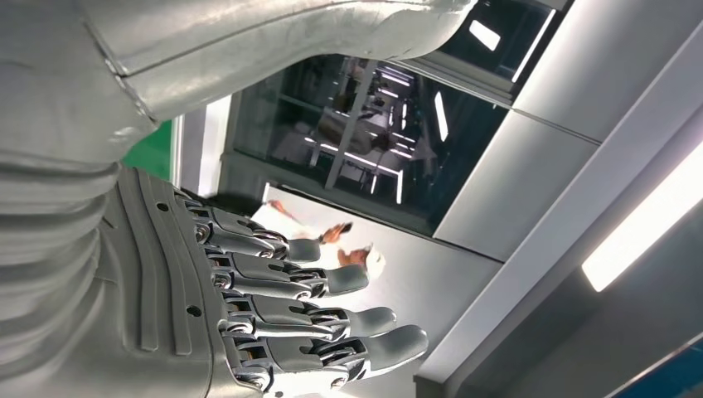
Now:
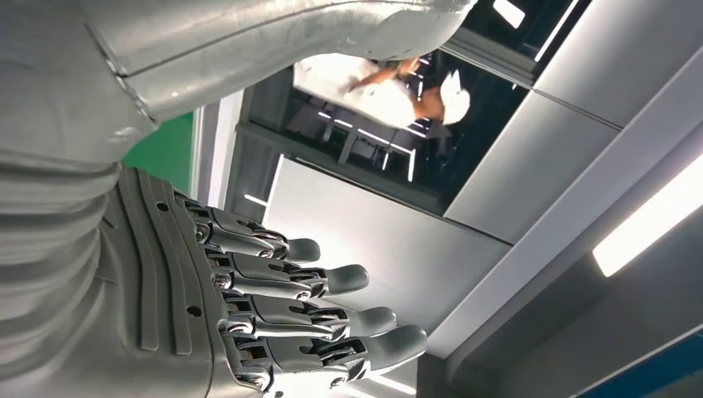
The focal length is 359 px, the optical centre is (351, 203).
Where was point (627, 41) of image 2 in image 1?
[598, 60]
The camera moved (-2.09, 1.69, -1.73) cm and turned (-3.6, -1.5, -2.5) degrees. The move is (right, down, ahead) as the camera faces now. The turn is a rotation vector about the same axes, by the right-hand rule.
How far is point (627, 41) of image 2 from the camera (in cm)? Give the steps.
Match in image 1: (598, 60)
Lens distortion: small
With the camera's turn undone = (598, 60) rotated by (3.6, 1.5, 2.5) degrees = (626, 42)
Shift in x = 626 − 627 = -1 px, too small to triangulate
Estimated depth ≈ 208.4 cm
